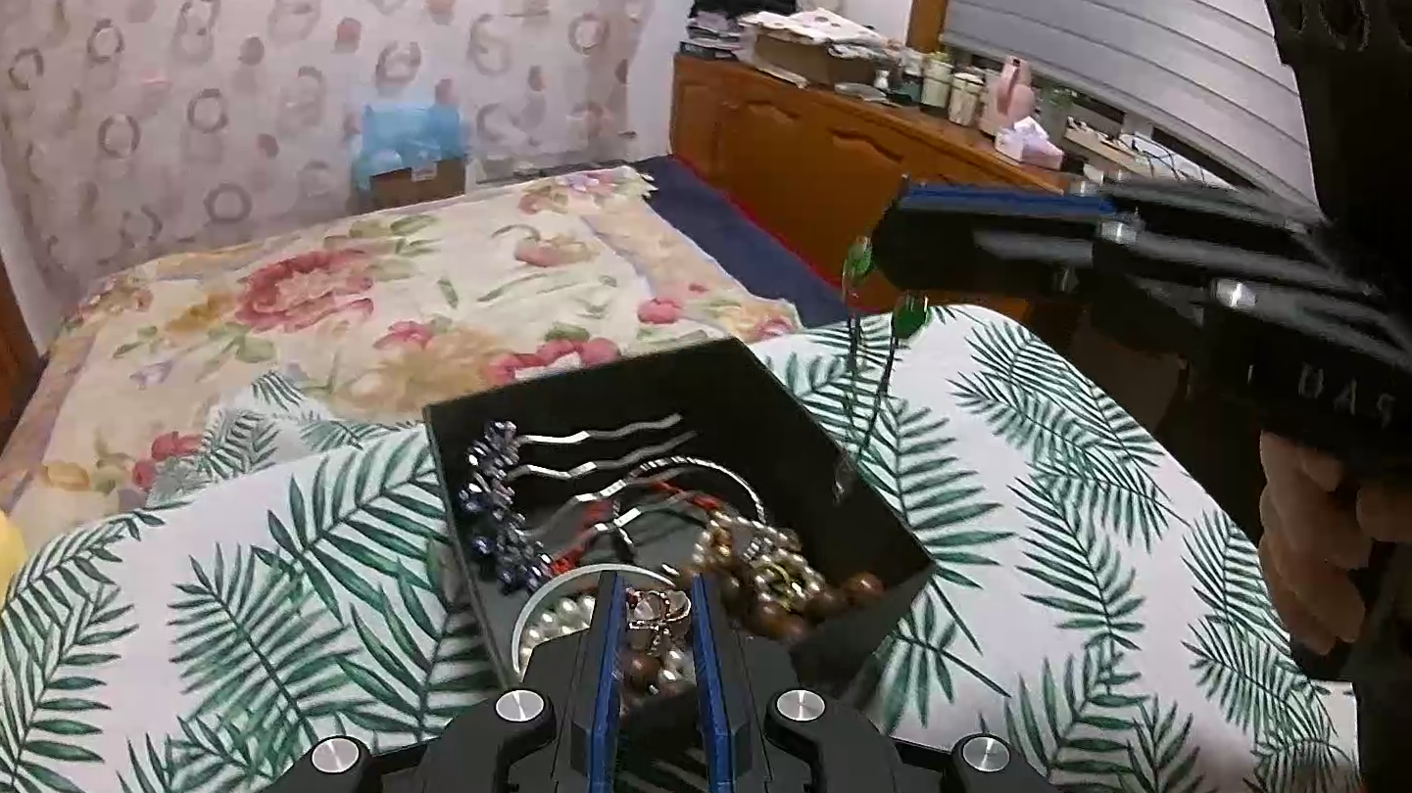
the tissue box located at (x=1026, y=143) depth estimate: 1.064 m
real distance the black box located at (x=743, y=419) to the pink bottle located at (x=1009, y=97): 1.525 m
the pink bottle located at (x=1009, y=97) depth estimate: 1.162 m
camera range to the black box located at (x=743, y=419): 0.246 m
